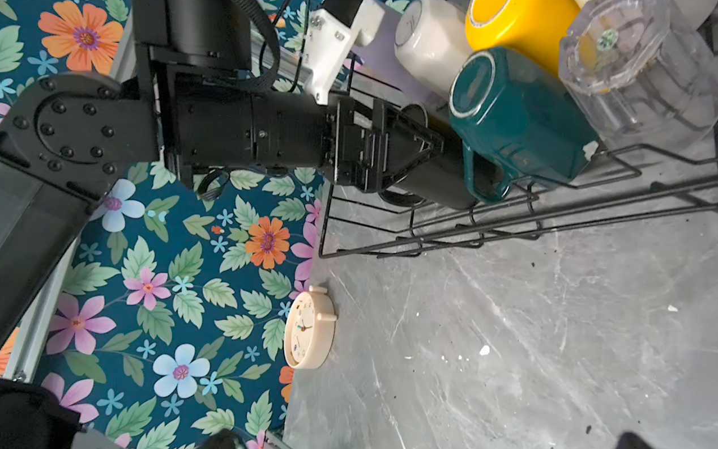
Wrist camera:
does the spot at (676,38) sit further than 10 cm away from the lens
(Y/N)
Y.
